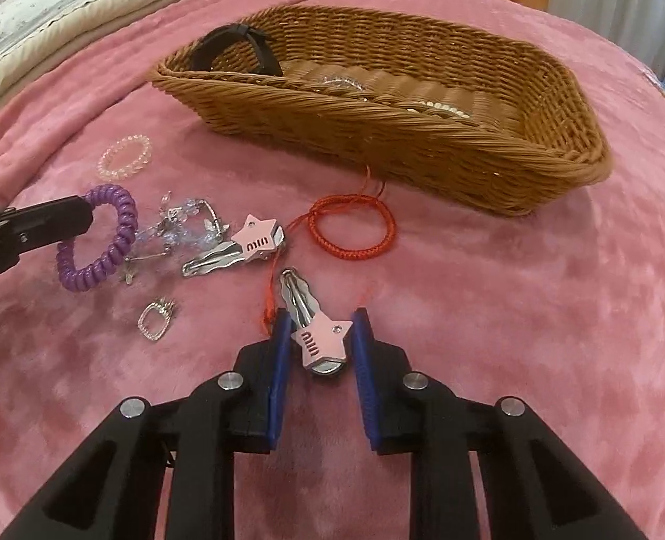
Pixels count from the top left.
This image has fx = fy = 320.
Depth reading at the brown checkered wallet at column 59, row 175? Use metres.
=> Can't see any brown checkered wallet.
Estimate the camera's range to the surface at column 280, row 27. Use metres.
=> 0.251 m.
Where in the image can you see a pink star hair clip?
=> column 320, row 339
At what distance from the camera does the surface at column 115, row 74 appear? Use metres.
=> 0.285 m.
